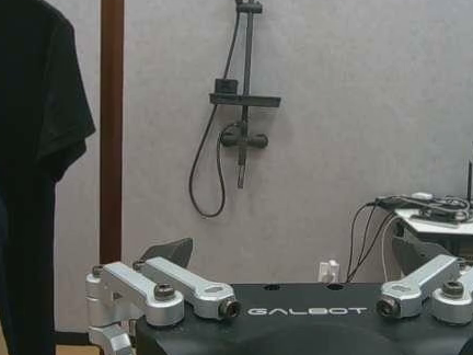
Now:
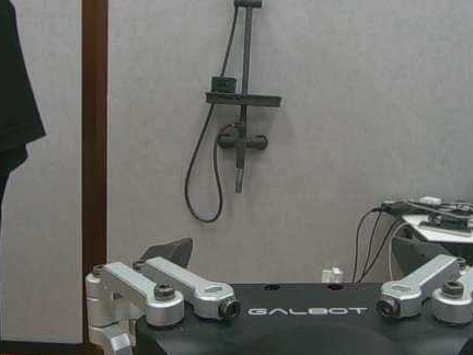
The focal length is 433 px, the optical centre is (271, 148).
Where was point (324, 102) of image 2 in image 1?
[321, 103]
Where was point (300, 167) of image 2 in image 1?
[299, 164]
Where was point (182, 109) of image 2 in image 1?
[186, 109]
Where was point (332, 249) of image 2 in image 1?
[328, 242]
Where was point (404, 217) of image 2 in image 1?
[396, 211]
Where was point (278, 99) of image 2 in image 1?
[278, 99]
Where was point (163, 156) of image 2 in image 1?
[169, 153]
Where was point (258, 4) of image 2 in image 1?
[259, 10]
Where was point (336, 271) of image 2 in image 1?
[333, 263]
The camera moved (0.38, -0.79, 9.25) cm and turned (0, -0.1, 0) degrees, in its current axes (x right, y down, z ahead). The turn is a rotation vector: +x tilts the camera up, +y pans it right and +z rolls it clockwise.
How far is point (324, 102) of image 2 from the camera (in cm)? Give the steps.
Same point in image 1: (321, 103)
Lens distortion: small
Without the rotation = (321, 103) rotated by (0, 0.1, 0) degrees = (322, 103)
Parallax in x = 322 - 324 = -2 px, too small to triangulate
Estimated depth ≈ 170.7 cm
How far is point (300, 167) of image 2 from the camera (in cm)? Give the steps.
Same point in image 1: (299, 164)
Lens distortion: small
Without the rotation = (299, 164) rotated by (0, 0.1, 0) degrees = (300, 164)
Parallax in y = 164 - 167 = -3 px, too small to triangulate
Estimated depth ≈ 173.3 cm
